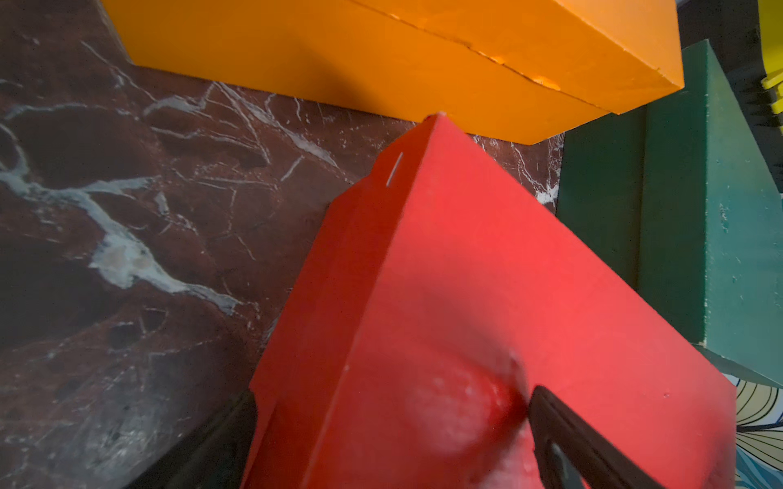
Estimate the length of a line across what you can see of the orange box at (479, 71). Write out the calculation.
Actual size ≈ 32.6 cm
Endpoints: (174, 71), (682, 71)
Size in the image = 682 − 174 = 508 px
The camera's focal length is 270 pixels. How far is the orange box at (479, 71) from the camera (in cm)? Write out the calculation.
Depth = focal length × actual size / size in the image = 270 × 32.6 / 508 = 17.3 cm
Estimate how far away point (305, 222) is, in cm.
17.8
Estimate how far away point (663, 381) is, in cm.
15.0
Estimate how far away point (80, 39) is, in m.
0.132
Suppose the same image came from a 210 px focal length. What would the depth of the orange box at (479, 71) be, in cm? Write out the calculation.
Depth = focal length × actual size / size in the image = 210 × 32.6 / 508 = 13.5 cm
